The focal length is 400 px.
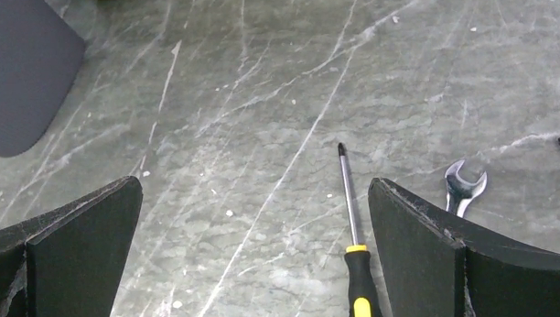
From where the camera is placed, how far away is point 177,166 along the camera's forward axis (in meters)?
0.42

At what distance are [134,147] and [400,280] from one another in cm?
38.9

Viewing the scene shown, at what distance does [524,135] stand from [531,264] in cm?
32.2

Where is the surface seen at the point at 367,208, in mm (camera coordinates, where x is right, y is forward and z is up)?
(77, 355, -43)

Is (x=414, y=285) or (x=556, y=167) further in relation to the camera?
(x=556, y=167)

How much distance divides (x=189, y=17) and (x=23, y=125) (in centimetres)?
24.3

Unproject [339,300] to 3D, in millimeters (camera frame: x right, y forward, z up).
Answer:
(49, 334, -116)

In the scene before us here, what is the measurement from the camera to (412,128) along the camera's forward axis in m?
0.37

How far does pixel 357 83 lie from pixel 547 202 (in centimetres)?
19.1

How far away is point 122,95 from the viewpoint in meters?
0.48

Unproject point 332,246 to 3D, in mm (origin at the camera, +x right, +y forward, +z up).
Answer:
(45, 351, -76)

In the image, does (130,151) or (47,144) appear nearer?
(130,151)

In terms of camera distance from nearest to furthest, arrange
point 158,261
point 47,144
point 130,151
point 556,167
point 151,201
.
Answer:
point 556,167 → point 158,261 → point 151,201 → point 130,151 → point 47,144

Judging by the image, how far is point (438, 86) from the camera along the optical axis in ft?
1.24

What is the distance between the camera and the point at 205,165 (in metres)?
0.41

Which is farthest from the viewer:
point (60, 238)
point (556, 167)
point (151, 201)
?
point (151, 201)

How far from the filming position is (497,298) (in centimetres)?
6.8

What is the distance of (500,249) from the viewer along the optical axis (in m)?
0.08

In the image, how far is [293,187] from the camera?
14.96 inches

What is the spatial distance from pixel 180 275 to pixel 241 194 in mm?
94

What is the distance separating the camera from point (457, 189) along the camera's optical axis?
335 millimetres

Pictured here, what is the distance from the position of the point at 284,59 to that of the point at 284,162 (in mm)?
123

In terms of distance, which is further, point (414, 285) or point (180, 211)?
point (180, 211)
